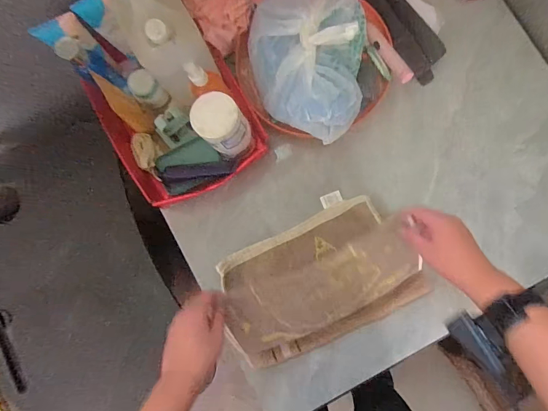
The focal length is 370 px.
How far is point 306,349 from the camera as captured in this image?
659 mm

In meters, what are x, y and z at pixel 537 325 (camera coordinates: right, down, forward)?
(0.274, 0.125, 0.361)

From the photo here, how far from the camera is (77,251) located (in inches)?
33.28

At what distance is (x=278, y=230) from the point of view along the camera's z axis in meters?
0.733

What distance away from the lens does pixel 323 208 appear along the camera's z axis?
69.8 cm

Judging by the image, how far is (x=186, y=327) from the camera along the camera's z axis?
476 millimetres

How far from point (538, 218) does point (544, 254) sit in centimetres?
6.9

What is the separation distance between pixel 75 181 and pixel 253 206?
1.605 ft

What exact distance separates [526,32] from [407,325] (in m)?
0.610

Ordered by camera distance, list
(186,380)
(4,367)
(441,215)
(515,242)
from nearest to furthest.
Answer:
(186,380)
(441,215)
(515,242)
(4,367)

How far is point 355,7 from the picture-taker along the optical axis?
0.599 metres

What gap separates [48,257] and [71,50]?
1.412 feet

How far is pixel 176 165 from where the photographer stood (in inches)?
26.82

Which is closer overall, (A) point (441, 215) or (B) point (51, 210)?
(A) point (441, 215)

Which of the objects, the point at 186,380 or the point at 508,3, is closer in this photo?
the point at 186,380

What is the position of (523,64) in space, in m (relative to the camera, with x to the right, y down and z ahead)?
(0.488, -0.276, 0.682)

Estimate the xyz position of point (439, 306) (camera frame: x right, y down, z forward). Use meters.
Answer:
(0.302, 0.183, 0.646)

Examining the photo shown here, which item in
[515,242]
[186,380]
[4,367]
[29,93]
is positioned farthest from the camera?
[29,93]

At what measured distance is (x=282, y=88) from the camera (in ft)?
2.019

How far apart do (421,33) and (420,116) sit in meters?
0.150

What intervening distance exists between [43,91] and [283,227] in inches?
25.01

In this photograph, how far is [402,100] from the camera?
693 mm

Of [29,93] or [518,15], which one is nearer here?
[518,15]
